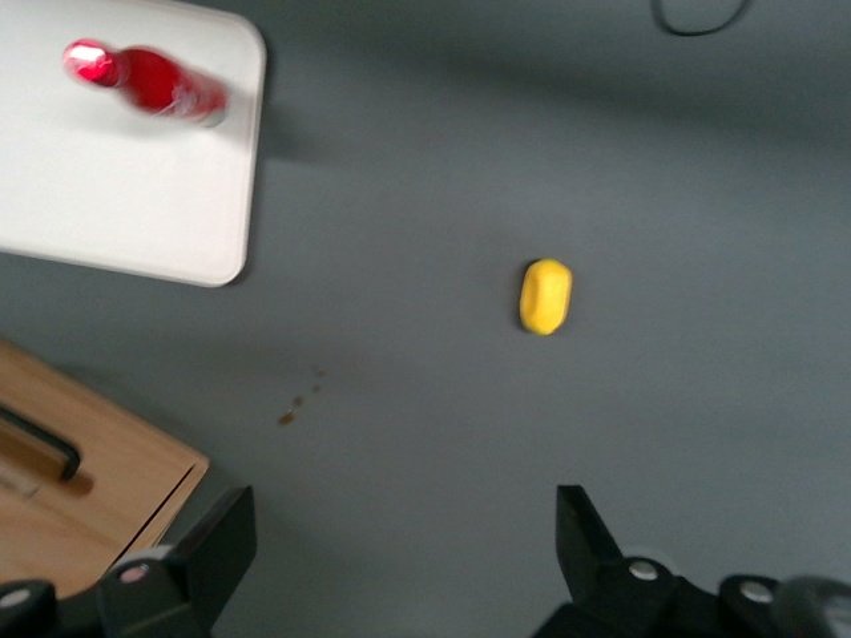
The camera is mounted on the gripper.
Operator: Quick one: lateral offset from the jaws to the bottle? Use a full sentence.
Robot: Taken left-right from the claw, the bottle is located 20.2 centimeters to the left.
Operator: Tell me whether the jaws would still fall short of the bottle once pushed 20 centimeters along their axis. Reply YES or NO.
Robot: YES.
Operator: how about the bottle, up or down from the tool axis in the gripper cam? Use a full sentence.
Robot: To point straight at the bottle, the robot's hand shifts in its camera picture up.
